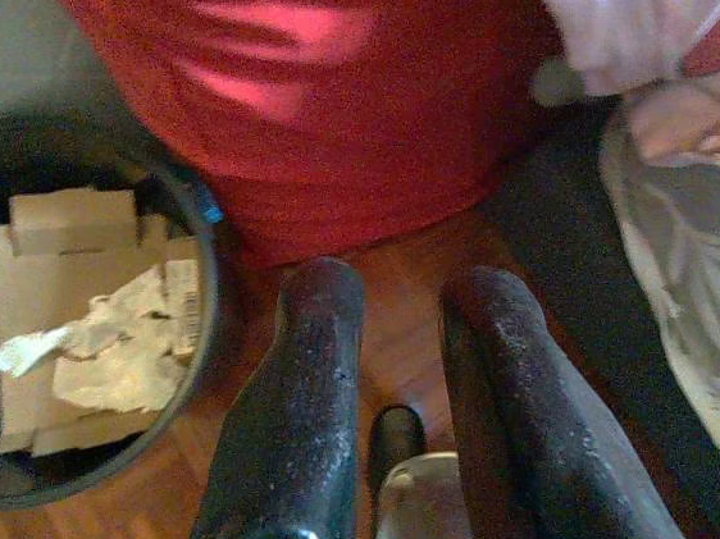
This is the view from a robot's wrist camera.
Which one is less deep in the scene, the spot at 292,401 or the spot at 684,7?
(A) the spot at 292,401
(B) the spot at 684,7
(A) the spot at 292,401
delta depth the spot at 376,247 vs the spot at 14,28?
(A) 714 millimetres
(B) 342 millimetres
(B) 342 millimetres
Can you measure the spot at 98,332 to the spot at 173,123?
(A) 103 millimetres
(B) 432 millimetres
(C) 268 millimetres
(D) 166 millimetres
(C) 268 millimetres
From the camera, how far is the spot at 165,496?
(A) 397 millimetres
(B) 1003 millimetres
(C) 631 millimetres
(C) 631 millimetres
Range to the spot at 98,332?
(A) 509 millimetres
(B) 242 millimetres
(A) 509 millimetres
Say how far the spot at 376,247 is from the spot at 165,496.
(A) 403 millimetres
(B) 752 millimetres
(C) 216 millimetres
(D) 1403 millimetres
(A) 403 millimetres
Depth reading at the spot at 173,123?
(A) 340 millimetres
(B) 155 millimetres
(A) 340 millimetres
